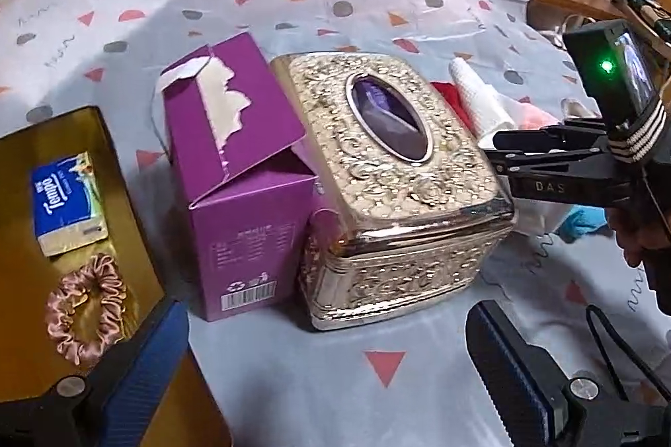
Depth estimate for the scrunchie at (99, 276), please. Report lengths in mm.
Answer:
Approx. 222 mm.
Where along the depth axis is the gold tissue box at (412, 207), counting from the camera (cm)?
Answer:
Approx. 20.1 cm.
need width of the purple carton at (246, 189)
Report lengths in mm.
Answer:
Approx. 57 mm.
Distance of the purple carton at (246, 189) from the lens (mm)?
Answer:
Approx. 171 mm.
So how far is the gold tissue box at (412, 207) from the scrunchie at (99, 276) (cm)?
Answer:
Approx. 19.1 cm.
